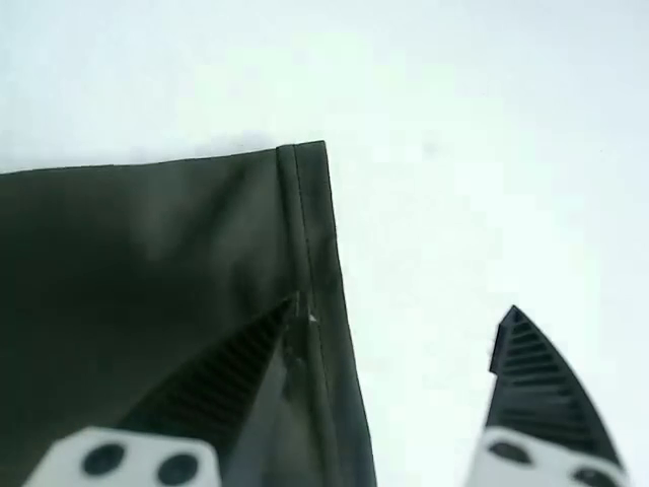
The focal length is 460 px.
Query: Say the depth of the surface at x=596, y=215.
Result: around 23.9 cm
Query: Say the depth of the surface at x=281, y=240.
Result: around 18.1 cm
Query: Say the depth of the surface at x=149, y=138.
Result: around 18.5 cm
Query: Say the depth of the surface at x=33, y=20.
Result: around 18.2 cm
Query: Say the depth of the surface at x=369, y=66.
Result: around 22.0 cm
